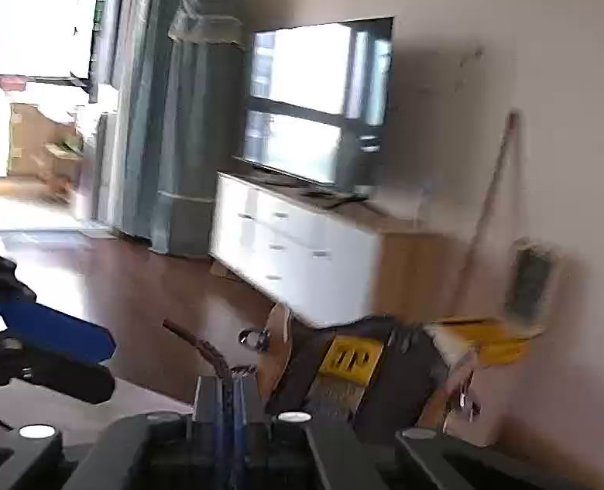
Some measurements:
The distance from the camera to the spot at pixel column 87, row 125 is 4548 millimetres.
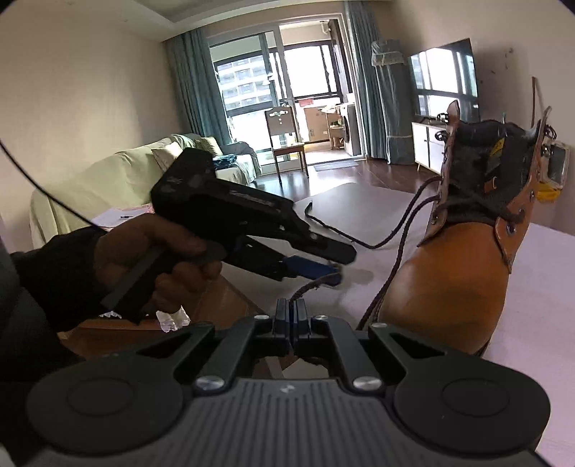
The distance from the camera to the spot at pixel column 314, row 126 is 5019 millimetres.
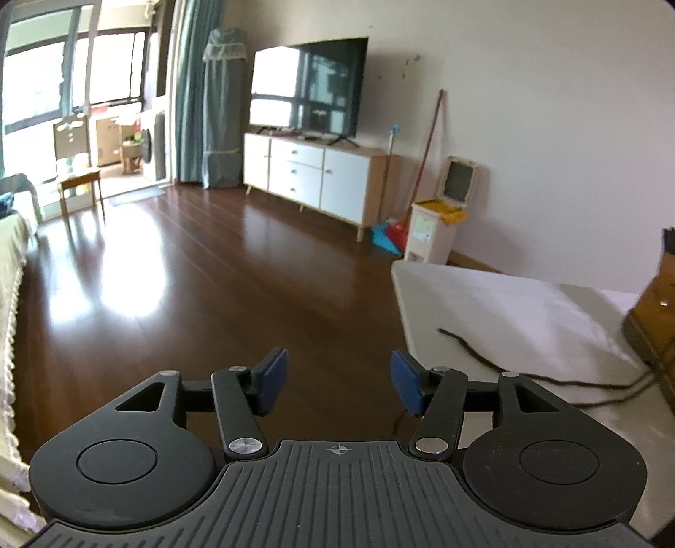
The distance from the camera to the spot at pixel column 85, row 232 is 2049 millimetres.
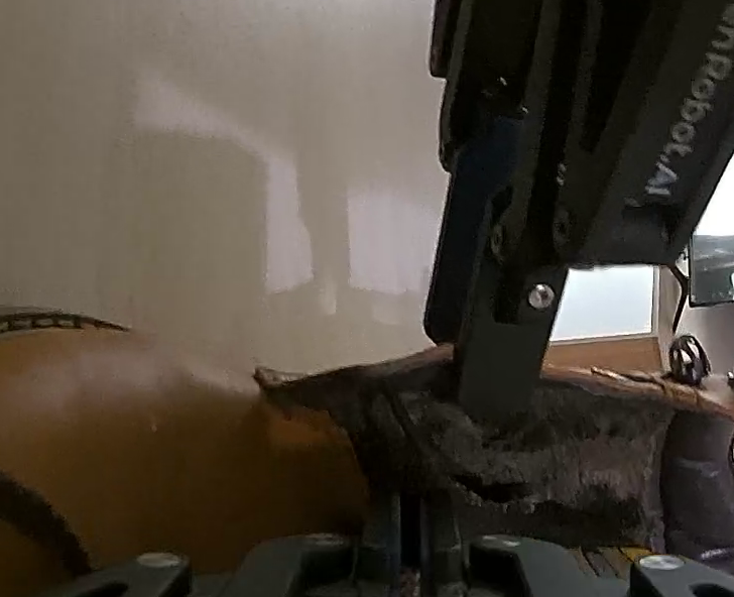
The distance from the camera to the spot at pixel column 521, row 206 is 121 millimetres.
